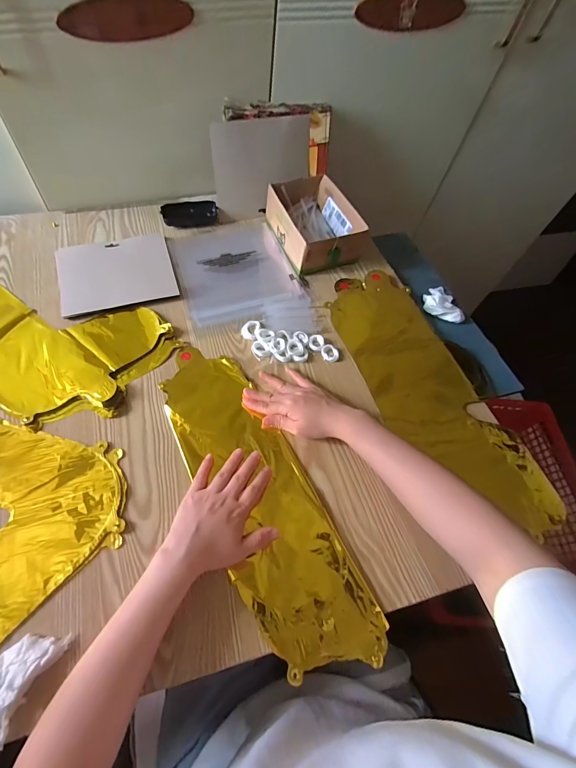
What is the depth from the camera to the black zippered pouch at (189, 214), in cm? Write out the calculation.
Opposite edges: (160, 214), (218, 211)
Physical span across the line of sight ≈ 11.7 cm
Span in the image = √((218 − 160)² + (214 − 211)²) = 58 px
Focal length ≈ 350 px
Depth = focal length × physical span / span in the image = 350 × 11.7 / 58 = 70.6 cm
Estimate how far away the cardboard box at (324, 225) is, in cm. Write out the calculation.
Opposite edges: (268, 225), (368, 225)
Physical span across the line of sight ≈ 18.7 cm
Span in the image = 368 − 268 = 100 px
Depth = focal length × physical span / span in the image = 350 × 18.7 / 100 = 65.5 cm
